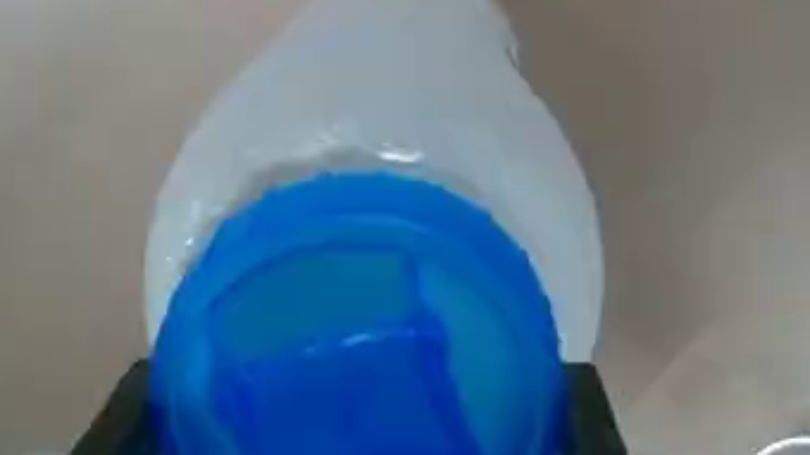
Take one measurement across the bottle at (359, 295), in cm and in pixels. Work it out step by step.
Physical span: about 7.1 cm
Edge pixels: (151, 229), (564, 361)
Apparent span = sqrt((564 - 151)^2 + (361 - 229)^2) = 434 px
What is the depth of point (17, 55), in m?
0.39
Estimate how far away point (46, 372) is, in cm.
42.9
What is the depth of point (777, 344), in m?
0.41
